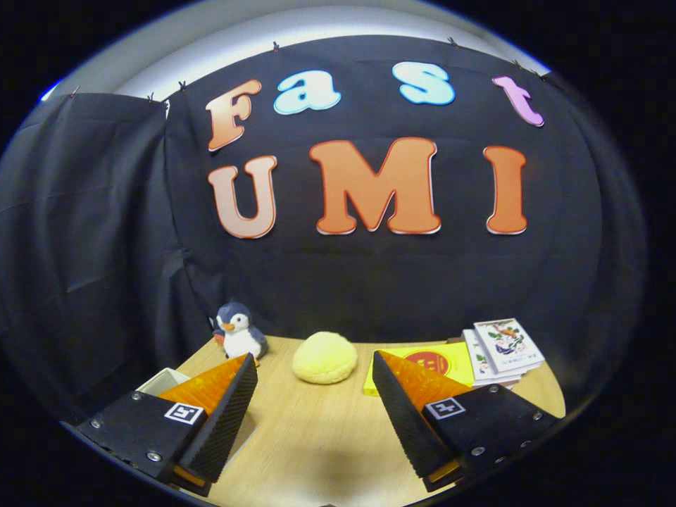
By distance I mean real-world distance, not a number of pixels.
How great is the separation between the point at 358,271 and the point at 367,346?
0.854 feet

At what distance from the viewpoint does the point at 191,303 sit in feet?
2.84

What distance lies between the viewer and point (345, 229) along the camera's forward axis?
660 millimetres

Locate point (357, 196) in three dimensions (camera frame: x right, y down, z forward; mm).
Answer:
(56, -180, 623)

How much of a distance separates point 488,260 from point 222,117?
1061mm

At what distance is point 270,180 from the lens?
2.225 ft

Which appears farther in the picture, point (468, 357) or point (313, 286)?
point (313, 286)

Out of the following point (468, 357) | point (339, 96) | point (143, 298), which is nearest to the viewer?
point (468, 357)

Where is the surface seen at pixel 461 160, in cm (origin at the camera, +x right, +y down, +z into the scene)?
(34.6, -29.4, 52.1)

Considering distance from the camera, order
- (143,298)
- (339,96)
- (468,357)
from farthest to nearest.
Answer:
(143,298), (339,96), (468,357)

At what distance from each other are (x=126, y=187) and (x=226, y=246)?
0.53 metres

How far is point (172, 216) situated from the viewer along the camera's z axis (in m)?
0.79

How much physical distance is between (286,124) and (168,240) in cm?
69.9

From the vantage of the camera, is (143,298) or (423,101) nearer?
(423,101)

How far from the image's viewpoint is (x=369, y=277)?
679mm

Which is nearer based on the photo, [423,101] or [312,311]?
[423,101]

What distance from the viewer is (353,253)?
674mm

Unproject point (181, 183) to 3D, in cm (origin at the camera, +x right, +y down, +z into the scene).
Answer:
(-63.6, -34.5, 75.5)

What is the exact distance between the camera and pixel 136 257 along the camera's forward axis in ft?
2.16

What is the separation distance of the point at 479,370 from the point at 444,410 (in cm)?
49.3

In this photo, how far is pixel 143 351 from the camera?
625 millimetres

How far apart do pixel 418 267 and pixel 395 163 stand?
0.34 meters

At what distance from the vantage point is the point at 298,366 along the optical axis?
493mm
